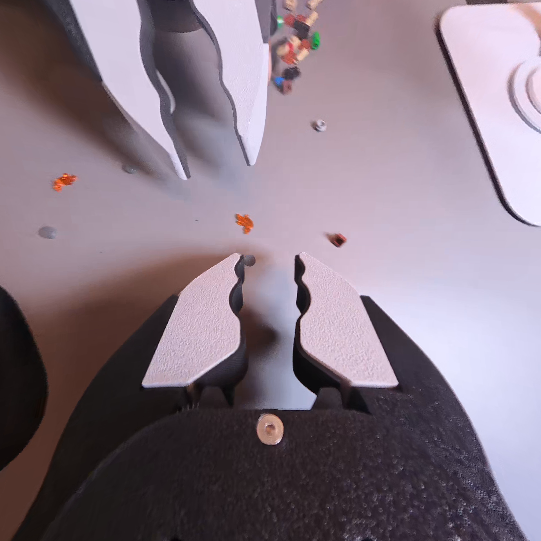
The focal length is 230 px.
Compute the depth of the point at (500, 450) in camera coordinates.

155 millimeters, roughly.

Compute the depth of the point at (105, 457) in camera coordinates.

49 millimeters, roughly.

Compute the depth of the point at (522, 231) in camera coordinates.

188 millimeters, roughly.

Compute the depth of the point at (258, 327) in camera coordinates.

157 millimeters, roughly.

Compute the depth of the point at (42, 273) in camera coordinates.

152 millimeters, roughly.

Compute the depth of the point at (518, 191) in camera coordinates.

190 millimeters, roughly.

